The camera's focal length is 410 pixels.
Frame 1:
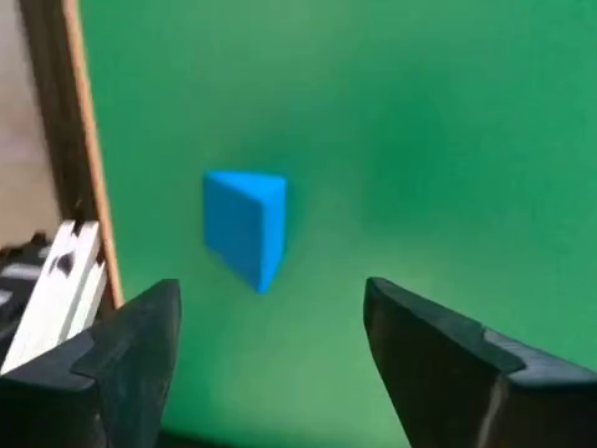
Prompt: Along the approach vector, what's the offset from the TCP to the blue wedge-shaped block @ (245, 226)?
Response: 0.024 metres

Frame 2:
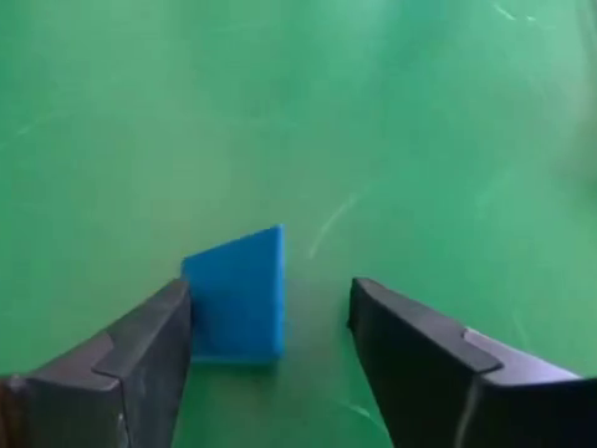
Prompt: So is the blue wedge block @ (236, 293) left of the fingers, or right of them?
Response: left

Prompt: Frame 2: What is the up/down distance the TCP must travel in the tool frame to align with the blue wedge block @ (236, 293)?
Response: up by 0.003 metres

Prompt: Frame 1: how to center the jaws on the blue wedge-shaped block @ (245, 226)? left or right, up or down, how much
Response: left by 0.008 metres / up by 0.010 metres

